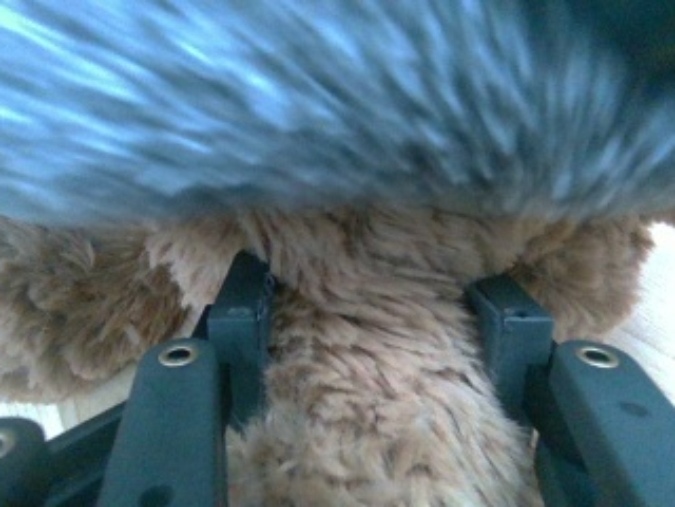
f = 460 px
**Question:** Give me the depth of the surface at [507, 467].
A) 3.5 cm
B) 14.9 cm
C) 7.3 cm
**Answer:** C

**Question:** Is the camera more than 6 cm away from the bear at [370, 404]?
A) Yes
B) No
**Answer:** A

**Question:** camera to the surface at [285, 453] distance pls
A) 7.4 cm
B) 3.9 cm
**Answer:** A

**Question:** For this image, determine the depth of the surface at [60, 309].
A) 16.7 cm
B) 9.9 cm
**Answer:** B

